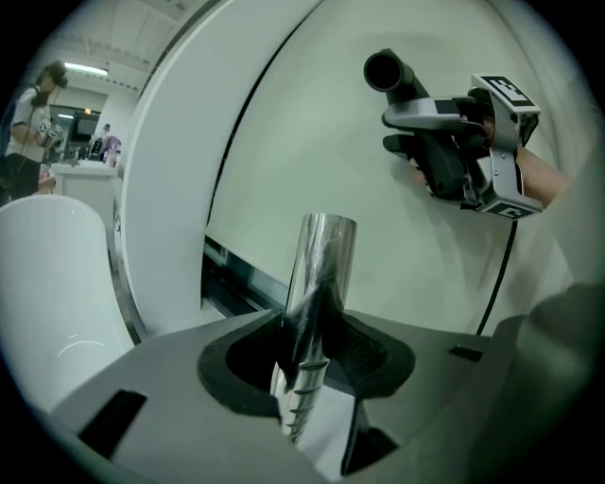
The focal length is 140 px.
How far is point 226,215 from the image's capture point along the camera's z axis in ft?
0.961

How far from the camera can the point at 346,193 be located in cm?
19.0

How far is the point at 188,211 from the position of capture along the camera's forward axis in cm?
28.2

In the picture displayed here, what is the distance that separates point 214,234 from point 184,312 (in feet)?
0.957

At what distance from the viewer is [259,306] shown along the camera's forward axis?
1.683ft

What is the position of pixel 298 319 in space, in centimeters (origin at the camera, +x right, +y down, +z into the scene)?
(-0.3, 5.1, 8.4)

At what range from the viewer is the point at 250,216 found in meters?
0.261

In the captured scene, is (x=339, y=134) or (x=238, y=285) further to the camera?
(x=238, y=285)

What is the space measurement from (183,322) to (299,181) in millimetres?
535

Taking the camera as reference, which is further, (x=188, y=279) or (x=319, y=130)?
(x=188, y=279)

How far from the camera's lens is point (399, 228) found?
16.5 cm

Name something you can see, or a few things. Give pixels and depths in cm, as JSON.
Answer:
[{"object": "shiny metal wand tube", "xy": [320, 274], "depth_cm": 8.1}]

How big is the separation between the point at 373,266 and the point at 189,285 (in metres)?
0.473

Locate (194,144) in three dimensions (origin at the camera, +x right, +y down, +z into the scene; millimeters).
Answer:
(-233, -206, 227)

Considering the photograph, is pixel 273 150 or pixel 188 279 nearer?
pixel 273 150

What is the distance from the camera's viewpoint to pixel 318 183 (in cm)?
20.5

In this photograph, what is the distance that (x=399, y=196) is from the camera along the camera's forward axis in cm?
16.2

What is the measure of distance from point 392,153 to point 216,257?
825 millimetres
